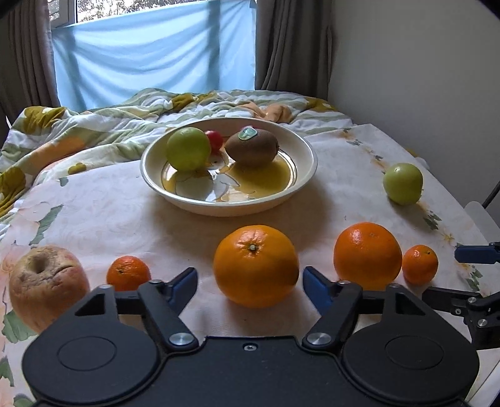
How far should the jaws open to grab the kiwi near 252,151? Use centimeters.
The physical width of the kiwi near 252,151 comes out to 5.5cm.
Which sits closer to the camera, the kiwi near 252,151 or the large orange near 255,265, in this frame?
In the depth comparison of the kiwi near 252,151 and the large orange near 255,265, the closer one is the large orange.
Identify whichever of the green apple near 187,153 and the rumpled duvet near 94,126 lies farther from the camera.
Seen from the camera, of the green apple near 187,153 and the rumpled duvet near 94,126 the further one is the rumpled duvet.
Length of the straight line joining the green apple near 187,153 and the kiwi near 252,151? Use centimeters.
The kiwi near 252,151 lies at a distance from the green apple near 187,153 of about 7.0cm.
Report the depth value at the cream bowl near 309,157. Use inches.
The depth of the cream bowl near 309,157 is 9.9in.
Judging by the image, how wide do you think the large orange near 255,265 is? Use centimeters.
In reality, the large orange near 255,265 is 5.5cm wide.
